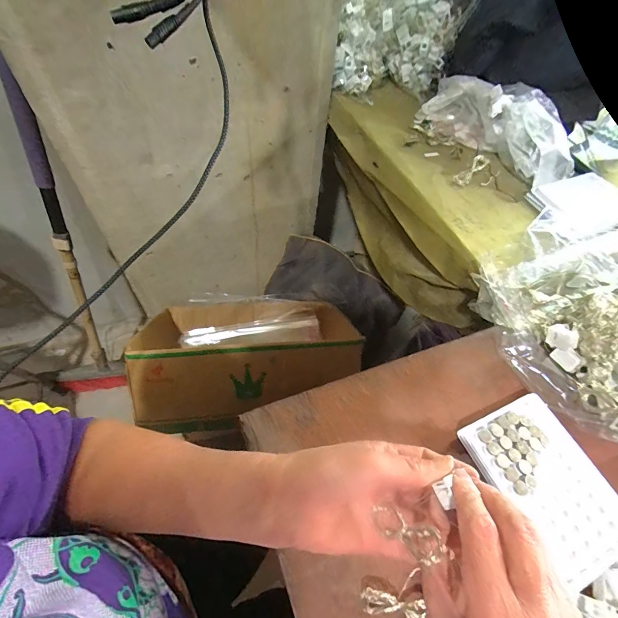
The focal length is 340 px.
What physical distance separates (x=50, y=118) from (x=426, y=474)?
25.81 inches

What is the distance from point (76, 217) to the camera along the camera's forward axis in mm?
864

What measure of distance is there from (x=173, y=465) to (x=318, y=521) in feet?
0.37

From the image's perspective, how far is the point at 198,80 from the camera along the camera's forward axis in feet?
1.75

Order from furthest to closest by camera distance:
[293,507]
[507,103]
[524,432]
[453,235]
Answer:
[507,103] > [453,235] > [524,432] > [293,507]

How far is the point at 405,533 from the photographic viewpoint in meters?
0.20

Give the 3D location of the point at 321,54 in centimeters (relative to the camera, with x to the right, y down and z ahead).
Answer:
(2.0, -42.8, 57.1)

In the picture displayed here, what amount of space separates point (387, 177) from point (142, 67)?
0.40 m

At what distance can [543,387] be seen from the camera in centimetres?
36.8

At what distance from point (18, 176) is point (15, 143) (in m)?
0.10

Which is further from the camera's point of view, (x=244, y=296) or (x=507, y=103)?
(x=244, y=296)

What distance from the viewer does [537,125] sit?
0.48 metres

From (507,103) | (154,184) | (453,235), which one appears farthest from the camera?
(154,184)

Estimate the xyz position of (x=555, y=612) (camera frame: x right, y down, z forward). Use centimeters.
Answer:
(11.6, 14.3, 16.0)

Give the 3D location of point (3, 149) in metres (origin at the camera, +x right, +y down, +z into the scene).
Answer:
(-0.640, -0.333, 0.710)

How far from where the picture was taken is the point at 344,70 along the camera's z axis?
593 millimetres

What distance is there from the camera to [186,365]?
1.972 ft

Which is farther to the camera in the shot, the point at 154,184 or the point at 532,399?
the point at 154,184

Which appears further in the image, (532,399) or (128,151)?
(128,151)

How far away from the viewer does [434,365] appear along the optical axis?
36.7 cm

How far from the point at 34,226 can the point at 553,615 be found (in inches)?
43.89

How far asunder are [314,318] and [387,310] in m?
0.19

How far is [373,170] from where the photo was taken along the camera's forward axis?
54.8 cm
